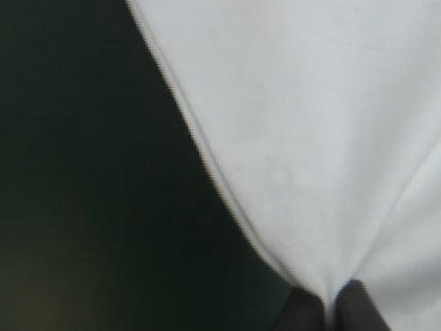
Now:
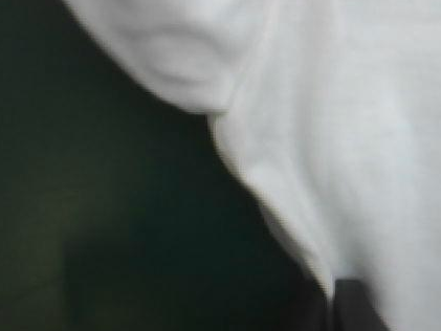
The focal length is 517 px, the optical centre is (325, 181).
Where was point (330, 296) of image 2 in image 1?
on the gripper
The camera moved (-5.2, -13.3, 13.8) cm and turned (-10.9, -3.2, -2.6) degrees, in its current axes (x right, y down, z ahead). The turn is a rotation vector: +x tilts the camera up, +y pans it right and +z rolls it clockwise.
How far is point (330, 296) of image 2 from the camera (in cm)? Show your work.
Same point in image 1: it moves with the camera, so can't triangulate
Estimated depth ≈ 10.7 cm
